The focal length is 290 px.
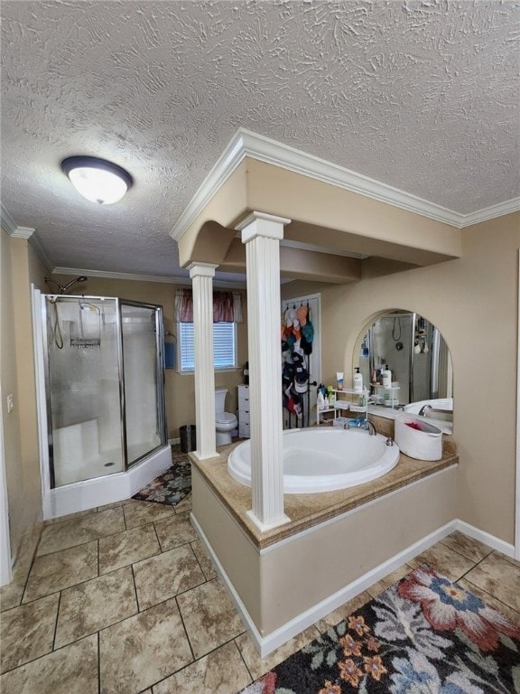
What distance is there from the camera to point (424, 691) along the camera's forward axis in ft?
4.17

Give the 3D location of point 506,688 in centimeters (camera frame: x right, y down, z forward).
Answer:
(110, 153, 129)

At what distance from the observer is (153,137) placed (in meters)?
1.23

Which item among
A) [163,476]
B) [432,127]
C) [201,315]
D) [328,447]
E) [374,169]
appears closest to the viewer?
[432,127]

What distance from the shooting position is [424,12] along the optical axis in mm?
764

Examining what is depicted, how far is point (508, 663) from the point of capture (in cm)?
138

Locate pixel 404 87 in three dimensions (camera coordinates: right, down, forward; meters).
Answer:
(0.50, -0.90, 0.99)

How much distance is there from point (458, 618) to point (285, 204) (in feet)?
7.92

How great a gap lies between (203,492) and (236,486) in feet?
1.43

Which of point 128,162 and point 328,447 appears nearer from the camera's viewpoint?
point 128,162

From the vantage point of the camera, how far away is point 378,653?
4.66ft

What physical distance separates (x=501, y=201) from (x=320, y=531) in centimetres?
239

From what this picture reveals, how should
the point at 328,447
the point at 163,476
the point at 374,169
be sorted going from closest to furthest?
1. the point at 374,169
2. the point at 328,447
3. the point at 163,476

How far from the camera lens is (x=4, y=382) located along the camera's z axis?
1969mm

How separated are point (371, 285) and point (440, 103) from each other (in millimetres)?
1914

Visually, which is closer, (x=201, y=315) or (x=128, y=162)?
(x=128, y=162)

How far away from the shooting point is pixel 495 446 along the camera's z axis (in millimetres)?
2115

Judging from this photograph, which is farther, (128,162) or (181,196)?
(181,196)

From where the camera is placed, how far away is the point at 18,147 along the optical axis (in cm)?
127

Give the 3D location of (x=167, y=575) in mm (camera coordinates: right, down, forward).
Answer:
(-619, 1526, 1918)

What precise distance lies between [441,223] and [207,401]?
86.5 inches

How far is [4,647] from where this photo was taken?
149cm

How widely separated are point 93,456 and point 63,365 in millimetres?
1062
